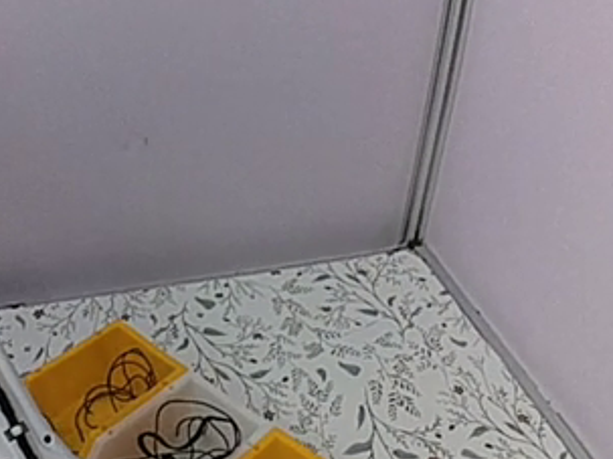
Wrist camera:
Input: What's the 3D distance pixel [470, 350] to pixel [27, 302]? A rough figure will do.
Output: Approximately 66cm.
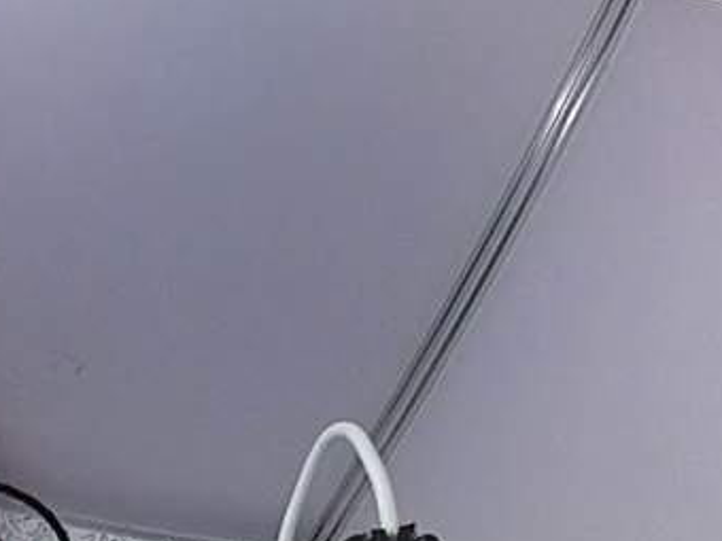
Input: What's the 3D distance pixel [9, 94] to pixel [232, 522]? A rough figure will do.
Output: Approximately 68cm.
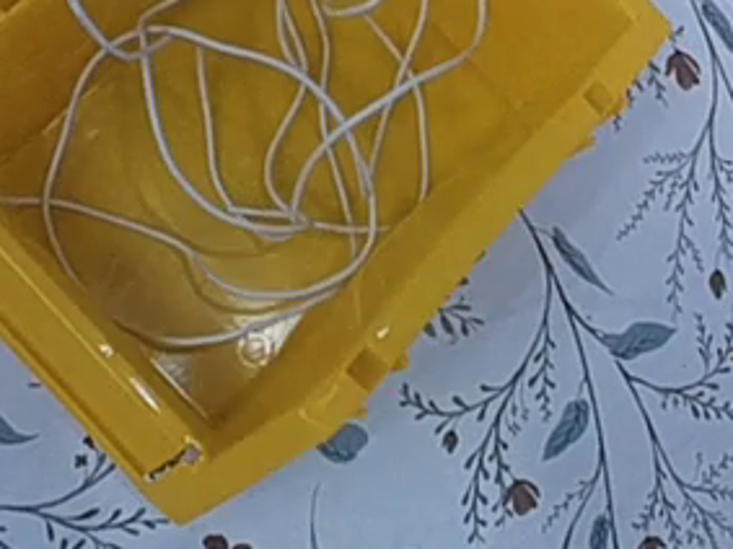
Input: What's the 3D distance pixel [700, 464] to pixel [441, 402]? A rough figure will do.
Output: Approximately 10cm.
